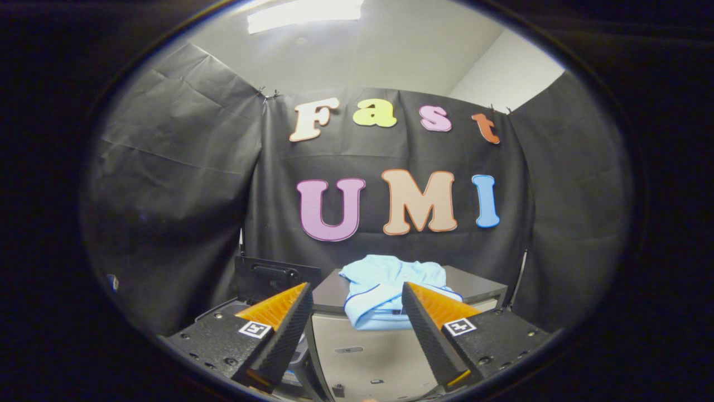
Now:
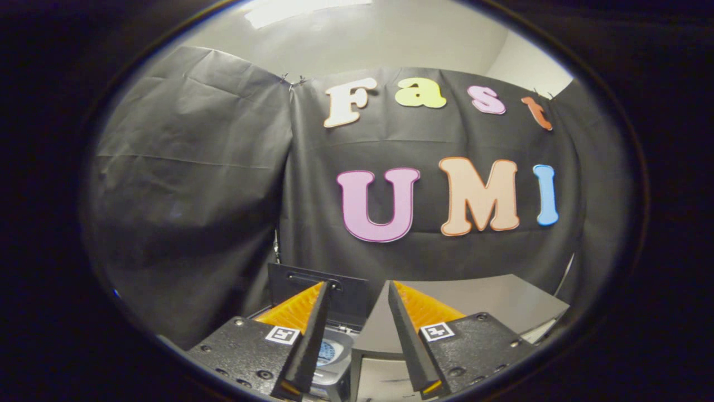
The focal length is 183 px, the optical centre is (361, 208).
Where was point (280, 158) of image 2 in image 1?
[249, 166]
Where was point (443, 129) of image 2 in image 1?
[390, 145]
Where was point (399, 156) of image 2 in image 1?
[349, 168]
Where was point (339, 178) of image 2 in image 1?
[298, 186]
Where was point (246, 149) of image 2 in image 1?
[222, 155]
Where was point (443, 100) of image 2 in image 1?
[394, 120]
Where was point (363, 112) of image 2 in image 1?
[324, 129]
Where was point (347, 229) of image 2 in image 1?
[303, 229]
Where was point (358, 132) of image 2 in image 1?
[318, 147]
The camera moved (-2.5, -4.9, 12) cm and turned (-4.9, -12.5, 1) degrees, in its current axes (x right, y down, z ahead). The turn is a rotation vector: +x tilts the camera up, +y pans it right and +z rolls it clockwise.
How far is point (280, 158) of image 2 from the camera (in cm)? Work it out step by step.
In image 1: (249, 166)
Lens distortion: too large to triangulate
Estimated depth ≈ 71.0 cm
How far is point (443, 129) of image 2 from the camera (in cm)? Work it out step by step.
In image 1: (390, 145)
Lens distortion: too large to triangulate
Estimated depth ≈ 59.2 cm
